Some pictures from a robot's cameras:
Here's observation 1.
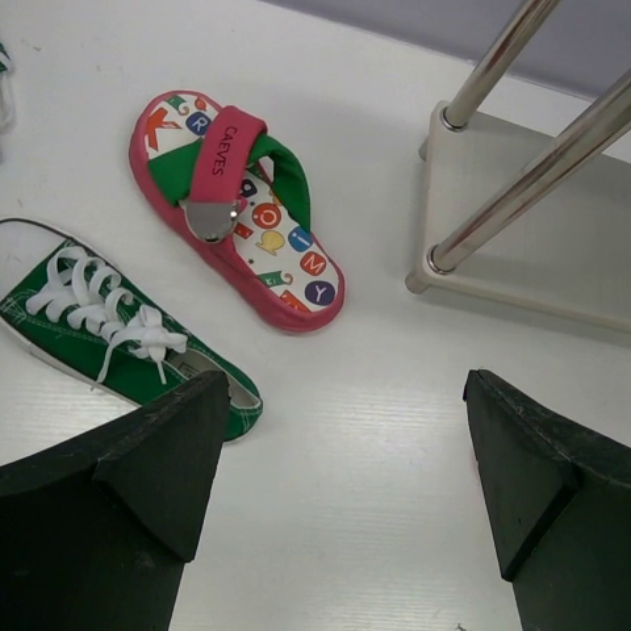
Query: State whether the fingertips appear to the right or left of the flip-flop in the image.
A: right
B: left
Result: A
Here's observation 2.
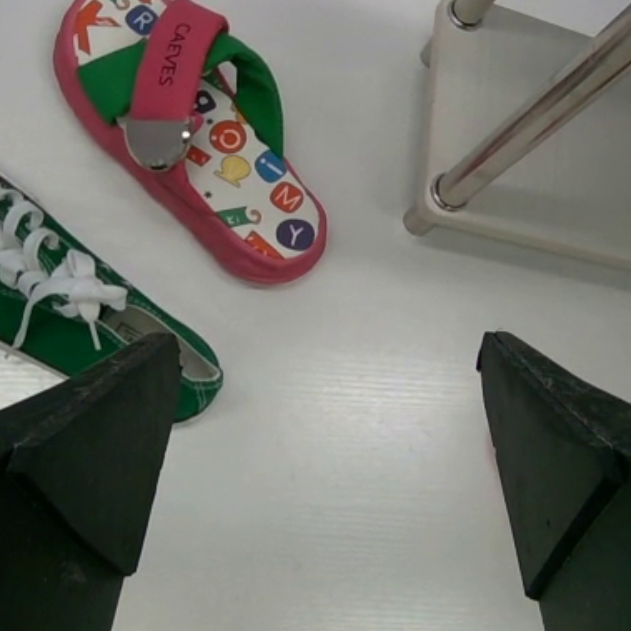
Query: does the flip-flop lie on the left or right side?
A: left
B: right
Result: A
